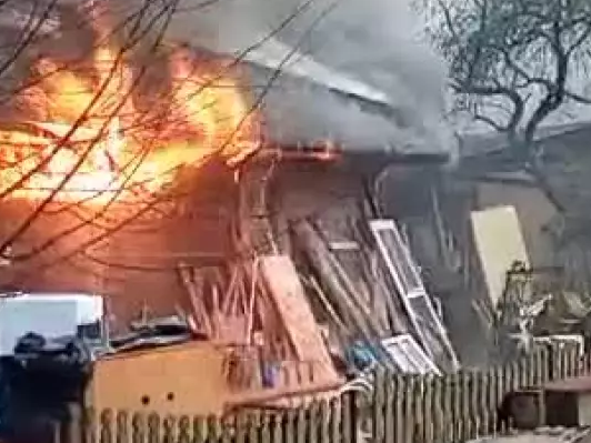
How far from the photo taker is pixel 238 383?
1111cm

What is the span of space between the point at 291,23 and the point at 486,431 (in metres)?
8.88

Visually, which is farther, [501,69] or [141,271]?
[501,69]

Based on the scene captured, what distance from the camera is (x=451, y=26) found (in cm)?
1903

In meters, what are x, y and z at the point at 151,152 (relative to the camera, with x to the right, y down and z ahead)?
(-1.04, -0.50, 11.46)

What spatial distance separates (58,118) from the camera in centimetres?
1112

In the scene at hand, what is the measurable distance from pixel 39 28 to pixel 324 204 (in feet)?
17.9

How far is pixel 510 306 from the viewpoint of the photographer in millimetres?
15830

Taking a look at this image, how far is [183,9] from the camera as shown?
43.3 feet

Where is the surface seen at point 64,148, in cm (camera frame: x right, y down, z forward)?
(-146, -46, 1003)

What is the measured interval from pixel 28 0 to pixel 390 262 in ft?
18.7

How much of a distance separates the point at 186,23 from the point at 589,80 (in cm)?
712

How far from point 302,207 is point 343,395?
7.42 meters

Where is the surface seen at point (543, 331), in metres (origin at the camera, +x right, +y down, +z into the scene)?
(2.51, 1.11, 15.49)

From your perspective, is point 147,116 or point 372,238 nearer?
point 147,116

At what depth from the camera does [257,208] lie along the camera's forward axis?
1394cm

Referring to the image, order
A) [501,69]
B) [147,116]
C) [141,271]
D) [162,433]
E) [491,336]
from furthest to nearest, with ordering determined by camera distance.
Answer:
[501,69], [491,336], [141,271], [147,116], [162,433]

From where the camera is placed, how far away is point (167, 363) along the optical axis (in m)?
9.40

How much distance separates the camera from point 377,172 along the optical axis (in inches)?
613

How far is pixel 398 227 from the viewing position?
1592cm

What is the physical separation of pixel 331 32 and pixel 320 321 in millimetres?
5673

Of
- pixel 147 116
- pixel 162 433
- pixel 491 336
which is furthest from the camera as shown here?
pixel 491 336

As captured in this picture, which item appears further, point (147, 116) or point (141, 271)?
point (141, 271)
